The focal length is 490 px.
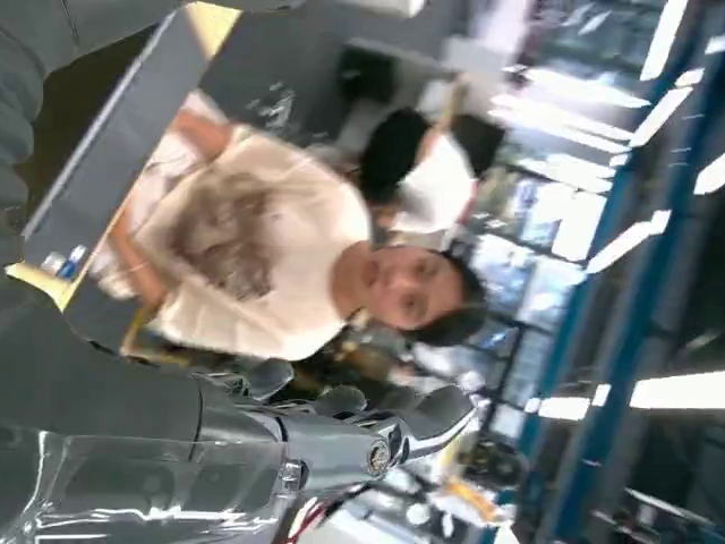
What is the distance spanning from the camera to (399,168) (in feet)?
6.592

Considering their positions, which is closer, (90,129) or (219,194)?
(90,129)

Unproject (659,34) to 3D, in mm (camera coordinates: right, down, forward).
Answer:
(2565, -2053, 4274)

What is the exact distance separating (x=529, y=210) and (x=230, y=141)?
167.73 inches

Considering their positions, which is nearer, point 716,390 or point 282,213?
point 282,213

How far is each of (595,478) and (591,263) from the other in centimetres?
208.4

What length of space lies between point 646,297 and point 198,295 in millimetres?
3732

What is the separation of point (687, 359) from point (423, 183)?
2463 millimetres

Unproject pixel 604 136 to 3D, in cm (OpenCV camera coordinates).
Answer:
(223.4, -125.4, 457.6)

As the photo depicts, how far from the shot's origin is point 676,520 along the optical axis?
68.99 inches

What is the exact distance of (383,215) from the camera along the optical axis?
2380 mm

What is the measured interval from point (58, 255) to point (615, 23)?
502.8cm

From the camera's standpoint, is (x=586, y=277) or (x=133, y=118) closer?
(x=133, y=118)

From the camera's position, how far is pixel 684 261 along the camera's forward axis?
3691 mm

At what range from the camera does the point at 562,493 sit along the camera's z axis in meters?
3.587

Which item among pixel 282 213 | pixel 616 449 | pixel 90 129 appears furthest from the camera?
pixel 616 449

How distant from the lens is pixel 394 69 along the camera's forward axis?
8.794 ft

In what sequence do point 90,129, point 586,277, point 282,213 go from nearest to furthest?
point 90,129 → point 282,213 → point 586,277

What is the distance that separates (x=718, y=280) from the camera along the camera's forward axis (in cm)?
325.9

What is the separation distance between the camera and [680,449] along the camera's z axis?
2956 mm

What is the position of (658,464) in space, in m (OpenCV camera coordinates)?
(1.874, 1.218, 3.111)

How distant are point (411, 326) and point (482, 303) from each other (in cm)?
12.7

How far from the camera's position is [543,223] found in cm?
482.2
